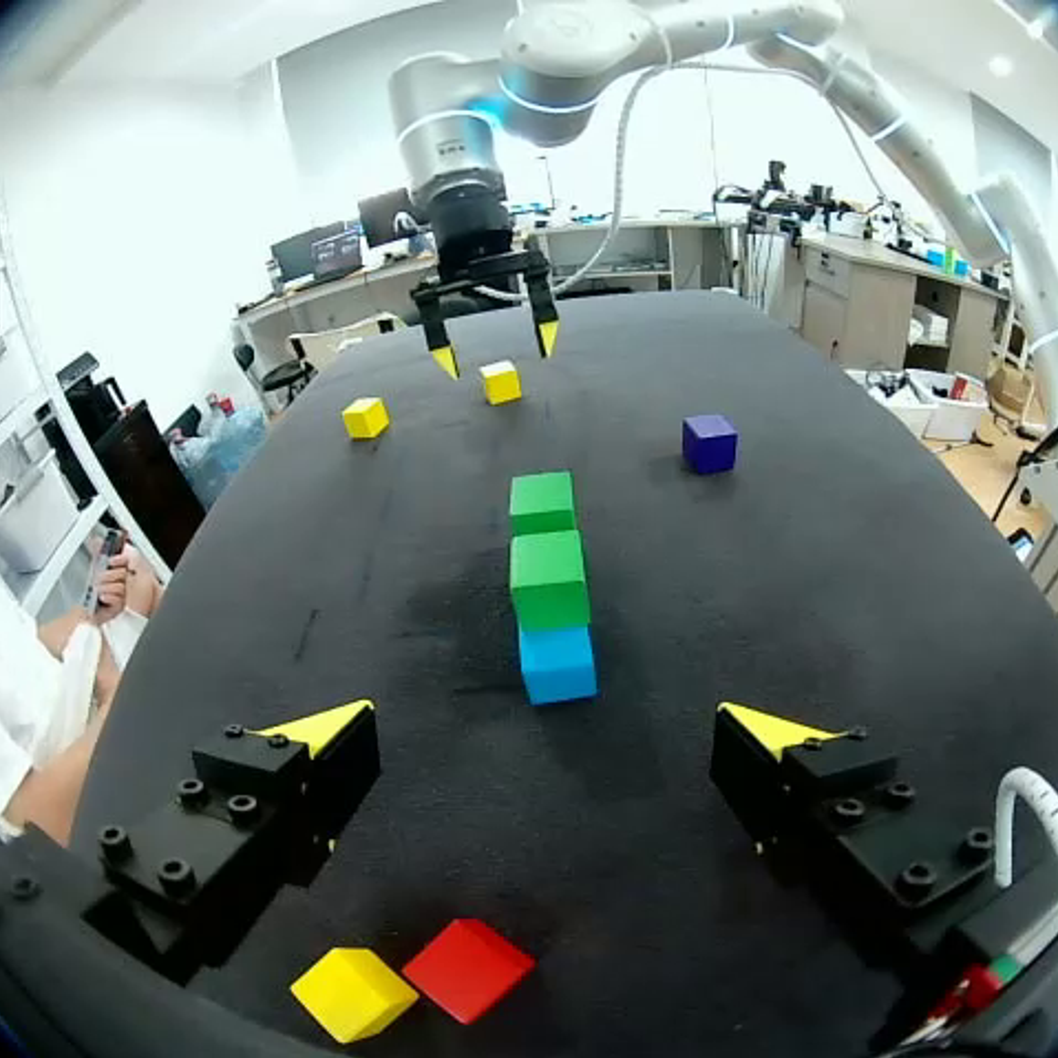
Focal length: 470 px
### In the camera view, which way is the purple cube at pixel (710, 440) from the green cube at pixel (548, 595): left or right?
Right.

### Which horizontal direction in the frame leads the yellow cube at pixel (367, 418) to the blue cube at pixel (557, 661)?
Right.

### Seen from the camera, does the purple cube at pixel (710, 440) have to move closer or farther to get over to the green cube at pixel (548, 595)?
Closer.

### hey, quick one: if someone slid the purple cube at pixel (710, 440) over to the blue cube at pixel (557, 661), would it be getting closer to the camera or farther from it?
Closer.

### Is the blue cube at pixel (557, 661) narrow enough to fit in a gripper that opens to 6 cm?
Yes.

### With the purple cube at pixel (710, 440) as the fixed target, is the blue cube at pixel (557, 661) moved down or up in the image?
Up.

